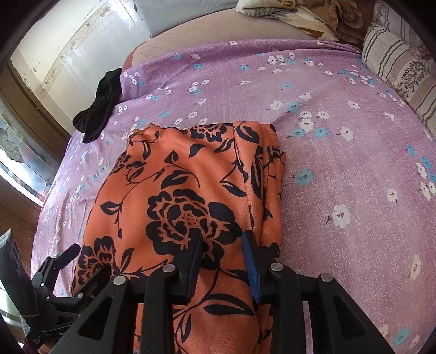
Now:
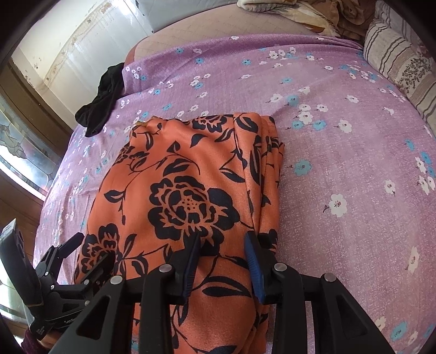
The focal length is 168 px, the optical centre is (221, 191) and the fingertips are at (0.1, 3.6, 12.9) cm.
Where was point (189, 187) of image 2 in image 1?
[188, 201]
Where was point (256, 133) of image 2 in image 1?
[257, 143]
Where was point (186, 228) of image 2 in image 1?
[186, 243]
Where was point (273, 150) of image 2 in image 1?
[274, 161]
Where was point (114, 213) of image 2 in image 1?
[110, 226]
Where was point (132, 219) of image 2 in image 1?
[129, 233]
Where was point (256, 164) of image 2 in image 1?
[258, 177]
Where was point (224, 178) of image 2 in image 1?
[225, 191]
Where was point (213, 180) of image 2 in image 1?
[213, 193]
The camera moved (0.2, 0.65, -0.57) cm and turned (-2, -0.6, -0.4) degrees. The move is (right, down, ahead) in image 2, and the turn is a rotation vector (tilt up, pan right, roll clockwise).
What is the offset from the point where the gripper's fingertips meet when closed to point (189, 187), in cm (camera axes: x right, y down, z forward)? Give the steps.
In image 1: (188, 201)
Lens distortion: small
Corrected for the turn = (188, 201) rotated by (2, 0.6, 0.4) degrees = (190, 195)
Shift in y = 195 − 187 = 8 px, too small to triangulate
Depth by eye ≈ 14.1 cm
Right of the camera = (x − centre x) × depth / focal length = (189 − 221) × 14.1 / 168 = -2.7 cm
Down from the camera = (y − centre y) × depth / focal length = (187 − 191) × 14.1 / 168 = -0.3 cm
Offset = (right, down, depth) − fingertips = (-2.7, -0.3, 14.1) − (0.1, 3.6, 12.9) = (-2.8, -3.9, 1.2) cm
Is that point where the fingertips would close? no
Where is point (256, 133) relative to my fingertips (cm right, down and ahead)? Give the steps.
In image 1: (257, 143)
Lens distortion: small
Corrected for the turn = (257, 143) rotated by (2, 0.6, 0.4) degrees = (260, 137)
Shift in x = 260 − 256 = 4 px, too small to triangulate
Depth by eye ≈ 14.5 cm
Right of the camera ≈ 3.3 cm
Down from the camera ≈ -5.4 cm
Offset = (right, down, depth) − fingertips = (3.3, -5.4, 14.5) − (0.1, 3.6, 12.9) = (3.2, -9.0, 1.6) cm
Is that point where the fingertips would close? no
